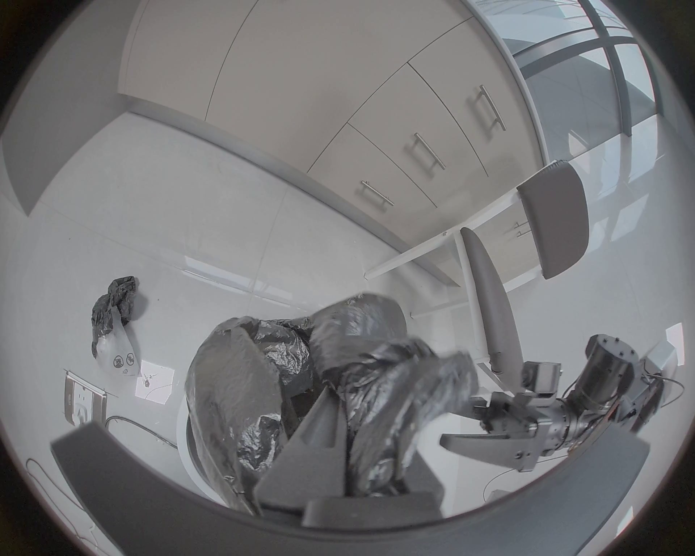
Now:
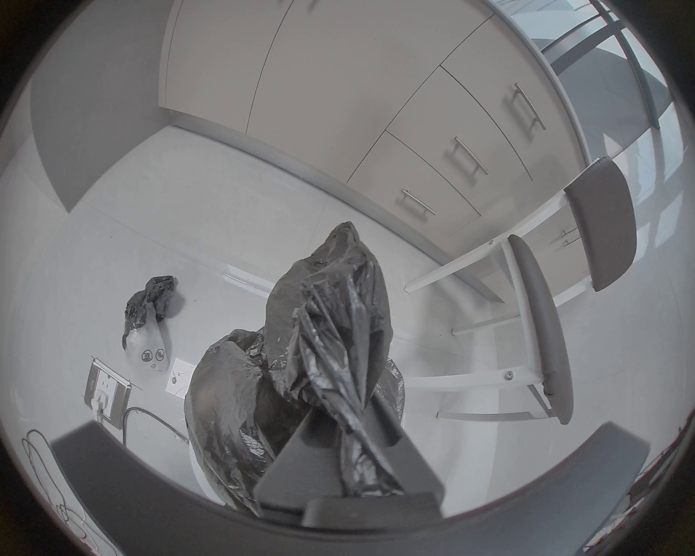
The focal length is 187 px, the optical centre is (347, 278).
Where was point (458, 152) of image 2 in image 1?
[417, 147]
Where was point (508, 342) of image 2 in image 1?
[464, 323]
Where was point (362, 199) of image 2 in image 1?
[323, 189]
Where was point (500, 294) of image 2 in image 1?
[456, 279]
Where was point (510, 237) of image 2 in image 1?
[462, 229]
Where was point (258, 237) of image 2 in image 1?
[218, 230]
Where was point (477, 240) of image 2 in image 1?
[434, 230]
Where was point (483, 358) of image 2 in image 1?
[441, 338]
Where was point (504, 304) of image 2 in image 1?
[459, 289]
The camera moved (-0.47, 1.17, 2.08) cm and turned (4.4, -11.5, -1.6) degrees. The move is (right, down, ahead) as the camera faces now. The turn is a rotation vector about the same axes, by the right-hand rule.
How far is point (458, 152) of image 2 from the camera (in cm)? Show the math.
Same point in image 1: (417, 147)
Lens distortion: too large to triangulate
Depth by eye: about 42.2 cm
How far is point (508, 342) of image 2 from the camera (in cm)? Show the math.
Same point in image 1: (464, 323)
Lens distortion: too large to triangulate
Depth by eye: about 90.8 cm
